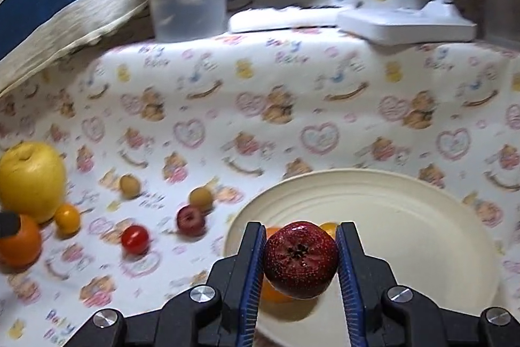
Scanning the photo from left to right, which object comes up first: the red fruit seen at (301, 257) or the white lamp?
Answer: The red fruit.
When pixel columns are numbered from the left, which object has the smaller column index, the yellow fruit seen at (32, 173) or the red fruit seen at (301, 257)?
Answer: The yellow fruit.
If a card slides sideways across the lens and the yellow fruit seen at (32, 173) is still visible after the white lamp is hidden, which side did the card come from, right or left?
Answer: Right.
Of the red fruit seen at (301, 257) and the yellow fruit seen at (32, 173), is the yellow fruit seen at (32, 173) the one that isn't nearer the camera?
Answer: Yes.
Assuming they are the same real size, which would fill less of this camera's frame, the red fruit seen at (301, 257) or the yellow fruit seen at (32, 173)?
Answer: The yellow fruit.
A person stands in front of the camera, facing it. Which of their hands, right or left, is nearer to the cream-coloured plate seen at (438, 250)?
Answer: Left.
